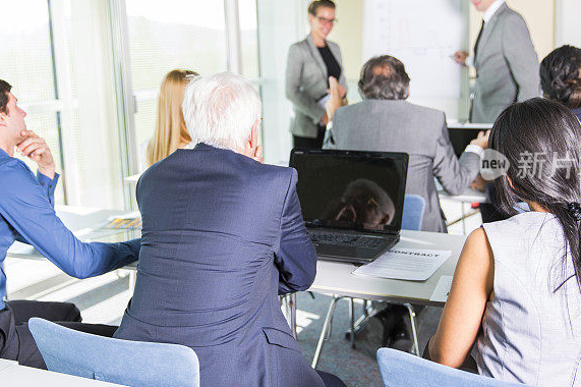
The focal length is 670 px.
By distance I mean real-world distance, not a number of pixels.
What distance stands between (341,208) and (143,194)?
0.98 metres

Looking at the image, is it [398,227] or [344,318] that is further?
[344,318]

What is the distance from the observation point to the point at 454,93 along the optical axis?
18.9ft

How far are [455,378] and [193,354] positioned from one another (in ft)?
1.70

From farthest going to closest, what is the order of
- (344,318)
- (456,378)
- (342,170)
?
(344,318) → (342,170) → (456,378)

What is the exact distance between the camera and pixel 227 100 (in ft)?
5.61

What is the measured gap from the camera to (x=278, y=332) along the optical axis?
1.72m

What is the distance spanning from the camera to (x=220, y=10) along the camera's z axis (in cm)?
523

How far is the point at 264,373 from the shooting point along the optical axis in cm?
164

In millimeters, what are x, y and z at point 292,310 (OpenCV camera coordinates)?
(8, 448, 2606)

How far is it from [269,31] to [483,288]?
5.00 metres

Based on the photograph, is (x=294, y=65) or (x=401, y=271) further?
(x=294, y=65)

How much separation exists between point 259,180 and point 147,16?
126 inches

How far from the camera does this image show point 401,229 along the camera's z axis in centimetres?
266

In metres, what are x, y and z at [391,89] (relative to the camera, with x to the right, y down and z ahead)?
(0.45, -0.46, 2.96)

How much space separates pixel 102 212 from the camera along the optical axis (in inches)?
121

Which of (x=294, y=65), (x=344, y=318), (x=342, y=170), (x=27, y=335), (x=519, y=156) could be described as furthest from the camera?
(x=294, y=65)

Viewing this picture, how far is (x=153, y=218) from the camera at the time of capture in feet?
5.35

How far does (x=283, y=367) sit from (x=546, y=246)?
2.42 ft

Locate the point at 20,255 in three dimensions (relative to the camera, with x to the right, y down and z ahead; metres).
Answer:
(-0.98, 0.22, 2.46)

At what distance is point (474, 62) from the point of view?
4.41 m

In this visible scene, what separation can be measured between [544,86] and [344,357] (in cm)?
149

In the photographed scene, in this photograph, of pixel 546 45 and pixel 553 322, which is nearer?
pixel 553 322
